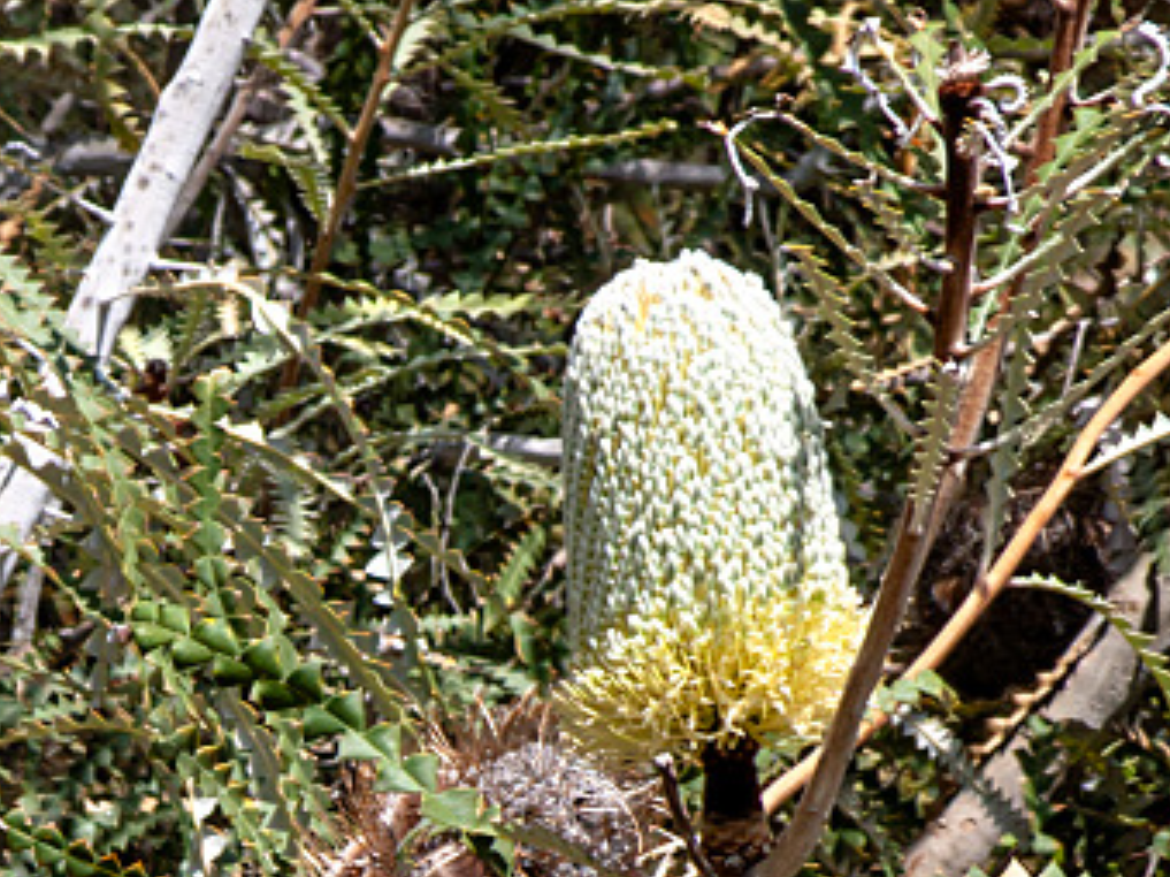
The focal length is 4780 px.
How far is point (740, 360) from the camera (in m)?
1.096
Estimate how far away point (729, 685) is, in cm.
109.6
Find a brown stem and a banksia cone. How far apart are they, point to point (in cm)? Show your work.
Brown stem: at (1033, 164), depth ≈ 109.7 cm
Banksia cone: at (698, 523), depth ≈ 109.0 cm
Offset in the image plane ≈ 11.4 cm
Depth offset = 109.7 − 109.0 = 0.7 cm
Straight-line distance = √(offset in the image plane² + depth offset²) = √(11.4² + 0.7²) = 11.4 cm
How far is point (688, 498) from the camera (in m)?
1.091
